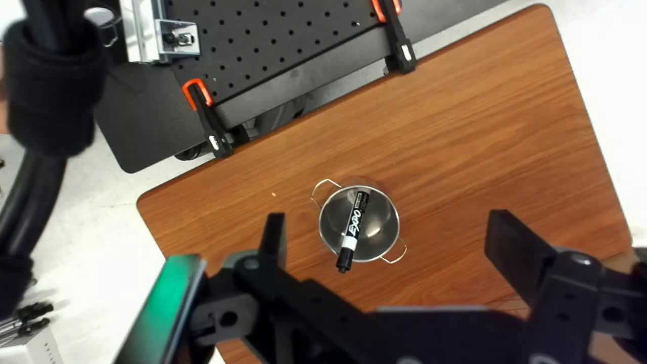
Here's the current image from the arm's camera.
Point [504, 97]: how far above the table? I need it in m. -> approximately 0.000 m
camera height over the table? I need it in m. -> approximately 0.491 m
